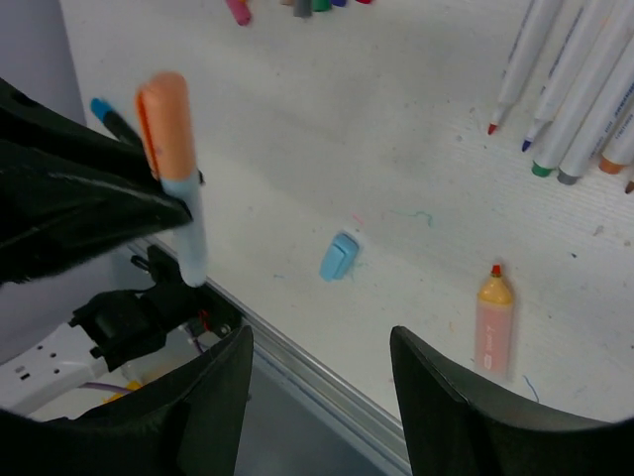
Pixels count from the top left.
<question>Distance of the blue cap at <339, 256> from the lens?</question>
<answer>Looks like 33.6 cm.</answer>
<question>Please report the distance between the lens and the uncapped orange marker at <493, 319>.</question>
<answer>27.1 cm or so.</answer>
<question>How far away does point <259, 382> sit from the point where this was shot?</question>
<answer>The depth is 56.1 cm.</answer>
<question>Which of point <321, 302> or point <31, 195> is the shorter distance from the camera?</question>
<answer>Point <31, 195>.</answer>
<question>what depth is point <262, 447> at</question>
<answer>66.0 cm.</answer>
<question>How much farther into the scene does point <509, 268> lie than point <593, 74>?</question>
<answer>Around 7.6 cm deeper.</answer>
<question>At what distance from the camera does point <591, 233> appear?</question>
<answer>It's 22.3 cm away.</answer>
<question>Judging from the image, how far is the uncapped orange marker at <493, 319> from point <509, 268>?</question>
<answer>About 3.8 cm.</answer>
